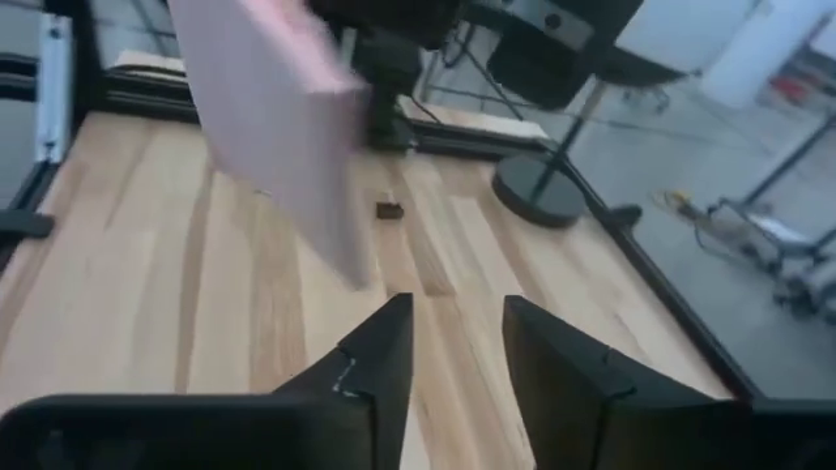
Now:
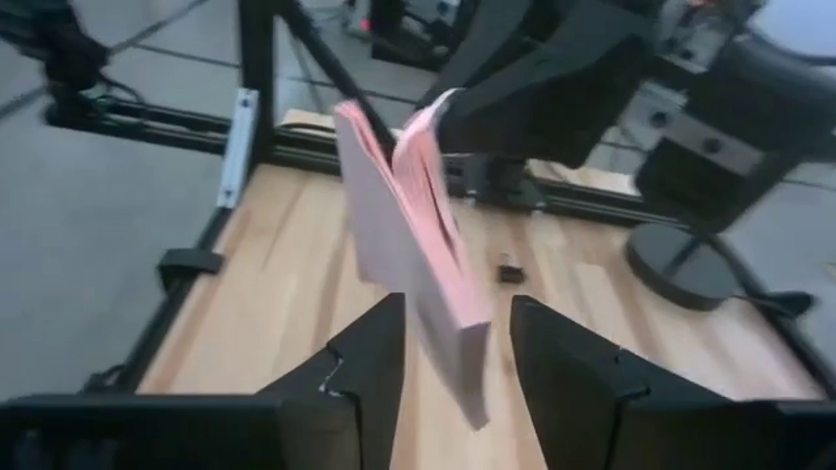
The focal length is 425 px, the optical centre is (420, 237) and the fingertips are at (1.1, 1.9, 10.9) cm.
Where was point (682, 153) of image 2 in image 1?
[529, 31]
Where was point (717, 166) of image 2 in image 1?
[558, 43]
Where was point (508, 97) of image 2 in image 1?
out of view
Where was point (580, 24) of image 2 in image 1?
out of view
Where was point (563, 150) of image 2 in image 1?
[420, 22]
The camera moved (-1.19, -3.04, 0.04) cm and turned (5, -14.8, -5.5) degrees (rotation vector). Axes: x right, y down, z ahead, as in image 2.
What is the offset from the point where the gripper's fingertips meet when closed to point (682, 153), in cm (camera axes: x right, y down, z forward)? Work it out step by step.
Match in image 1: (529, 31)
Lens distortion: small
With the camera's turn undone = (529, 31) rotated by (-5, 14.8, 5.5) degrees = (670, 73)
Parallax in y = 73 - 153 = -80 px
Pixels from centre = 73 - 237 = -164 px
Depth = (focal length * move down - pixels from centre * move ahead) / parallax = (425 * (-3.04) - (-164) * 0.04) / (-80) = (-1292 - (-6.56)) / (-80) = -1285.44 / (-80) = 16.1 cm
Right of the camera = (x - centre x) * depth / focal length = (682 - 420) * 16.1 / 425 = 9.9 cm
Down from the camera = (y - centre y) * depth / focal length = (153 - 237) * 16.1 / 425 = -3.2 cm
From the fingertips = (right, down, depth) - fingertips = (9.9, -3.2, 16.1) - (1.1, 1.9, 10.9) = (8.8, -5.1, 5.2) cm
Between the fingers? no
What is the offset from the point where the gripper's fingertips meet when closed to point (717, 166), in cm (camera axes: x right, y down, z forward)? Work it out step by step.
Match in image 1: (558, 43)
Lens distortion: small
With the camera's turn undone = (558, 43) rotated by (-5, 14.8, 5.5) degrees = (705, 85)
Parallax in y = 85 - 166 = -81 px
Pixels from centre = 85 - 237 = -152 px
Depth = (focal length * move down - pixels from centre * move ahead) / parallax = (425 * (-3.04) - (-152) * 0.04) / (-81) = (-1292 - (-6.08)) / (-81) = -1285.92 / (-81) = 15.9 cm
Right of the camera: about 11.3 cm
Down from the camera: about -2.7 cm
From the fingertips = (right, down, depth) - fingertips = (11.3, -2.7, 15.9) - (1.1, 1.9, 10.9) = (10.2, -4.6, 5.0) cm
Between the fingers? no
